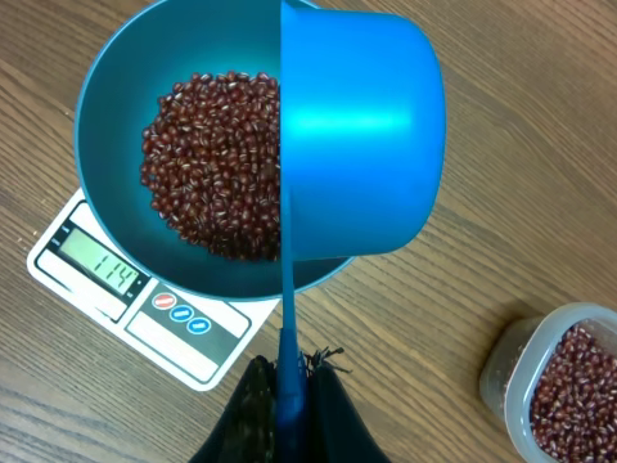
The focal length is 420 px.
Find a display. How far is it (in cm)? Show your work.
Location: (84, 251)
Endpoints: (67, 238), (130, 283)
Apparent span = sqrt((130 - 67)^2 + (283 - 238)^2) = 77 px
Actual span ≈ 5.1 cm
Depth = focal length * actual span / apparent span = 420 * 5.1 / 77 = 27.8 cm
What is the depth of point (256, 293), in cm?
21.2
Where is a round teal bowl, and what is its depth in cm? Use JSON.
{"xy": [190, 36], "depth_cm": 24.1}
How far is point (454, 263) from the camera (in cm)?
33.9
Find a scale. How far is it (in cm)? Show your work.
Location: (187, 329)
Endpoints: (51, 225), (242, 349)
Apparent span = sqrt((242 - 51)^2 + (349 - 225)^2) = 228 px
Actual span ≈ 15.2 cm
Depth = focal length * actual span / apparent span = 420 * 15.2 / 228 = 28.0 cm
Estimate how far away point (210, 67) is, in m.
0.265
